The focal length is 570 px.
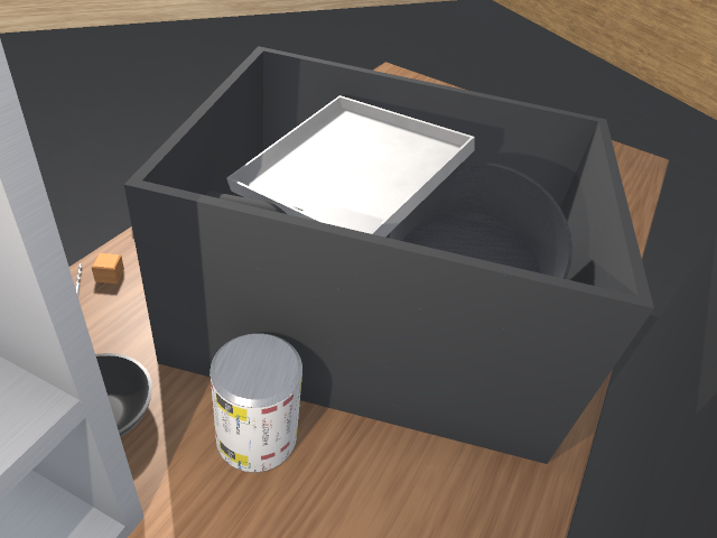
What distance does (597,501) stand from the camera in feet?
3.411

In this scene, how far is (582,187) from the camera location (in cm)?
61.9

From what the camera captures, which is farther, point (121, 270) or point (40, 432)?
point (121, 270)

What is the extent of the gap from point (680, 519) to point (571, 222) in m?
0.373

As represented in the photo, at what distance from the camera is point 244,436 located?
18.19 inches

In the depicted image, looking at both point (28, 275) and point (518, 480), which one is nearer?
point (28, 275)

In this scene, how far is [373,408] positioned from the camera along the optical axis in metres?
0.550

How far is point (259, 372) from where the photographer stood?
1.484 feet

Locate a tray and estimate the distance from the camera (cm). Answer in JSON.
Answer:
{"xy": [354, 166], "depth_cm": 56.2}

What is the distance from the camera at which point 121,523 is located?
443 millimetres

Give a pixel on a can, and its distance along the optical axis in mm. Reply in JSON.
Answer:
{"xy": [255, 400], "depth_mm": 434}

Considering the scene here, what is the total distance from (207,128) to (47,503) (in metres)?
0.348

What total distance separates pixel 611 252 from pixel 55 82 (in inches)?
92.41

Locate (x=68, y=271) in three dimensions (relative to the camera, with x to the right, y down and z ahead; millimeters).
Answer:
(-143, 1, 280)

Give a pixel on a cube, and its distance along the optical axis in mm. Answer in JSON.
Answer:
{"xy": [108, 268], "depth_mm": 635}

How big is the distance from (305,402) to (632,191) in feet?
2.265

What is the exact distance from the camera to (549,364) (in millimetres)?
459

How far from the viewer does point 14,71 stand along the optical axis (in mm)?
2247

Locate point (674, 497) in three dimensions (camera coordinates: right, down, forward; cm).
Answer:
(39.5, 28.4, 70.6)

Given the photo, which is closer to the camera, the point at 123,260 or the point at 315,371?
the point at 315,371
